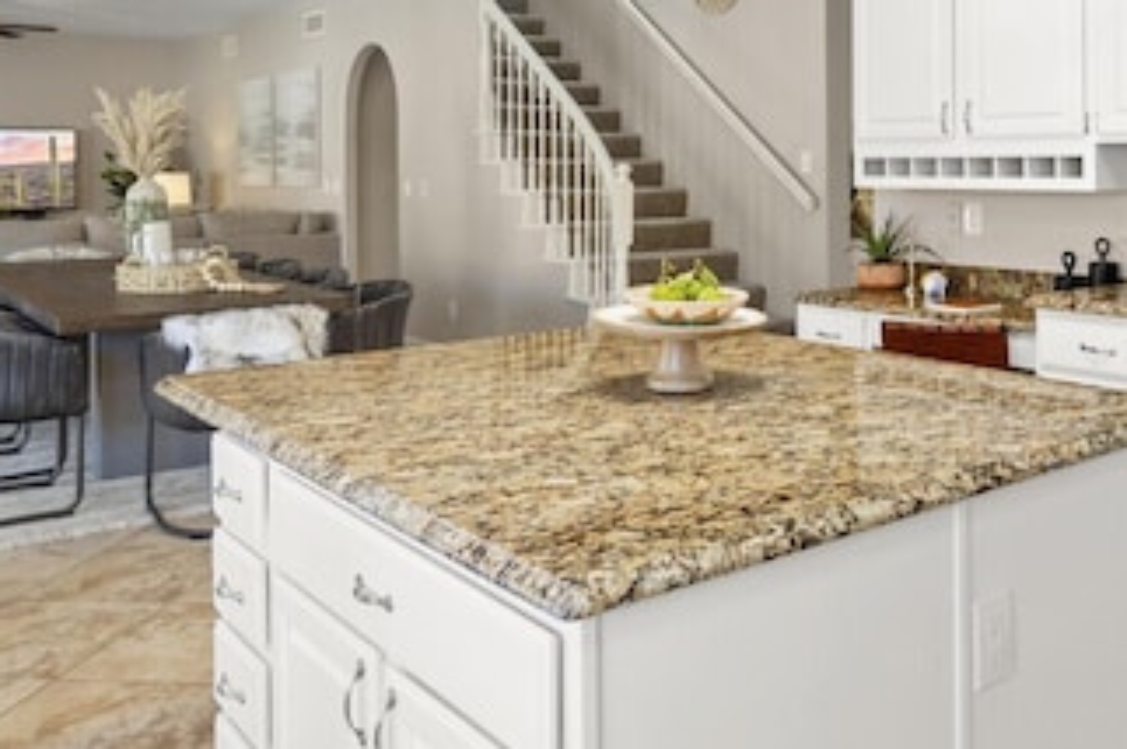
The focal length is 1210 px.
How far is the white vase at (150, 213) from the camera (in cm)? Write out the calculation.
Edges: (144, 177), (150, 258)
Actual size ~ 37.3 cm
Size in pixels = sqrt((150 - 144)**2 + (258 - 177)**2) = 81 px
Depth = focal length * actual size / size in pixels = 1210 * 37.3 / 81 = 557.2 cm
